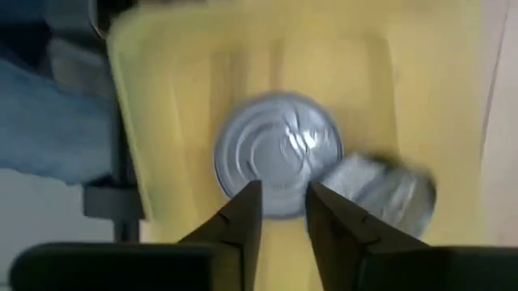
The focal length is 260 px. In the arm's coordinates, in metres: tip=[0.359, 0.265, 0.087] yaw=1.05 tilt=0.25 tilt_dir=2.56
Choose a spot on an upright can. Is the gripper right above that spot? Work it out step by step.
Upright can: pixel (278, 153)
Going straight down, the gripper lands at: (274, 165)
Offset right in the image ≈ 0.002 m
Offset up in the image ≈ 0.008 m
Image right, in the arm's axes = (cos(yaw), sin(yaw)) = (cos(1.05), sin(1.05)) = (0.498, 0.867)
Image up, in the arm's axes = (-sin(yaw), cos(yaw)) = (-0.867, 0.498)
Move = offset right × image right + offset up × image up = 0.002 × (0.498, 0.867) + 0.008 × (-0.867, 0.498) = (-0.006, 0.006) m
Target = tip + move = (0.359, 0.265) + (-0.006, 0.006) = (0.353, 0.271) m
Distance to move = √((-0.006)² + 0.006²) = 0.008 m
Lined up (within 0.02 m)? 0.008 < 0.02, so yes
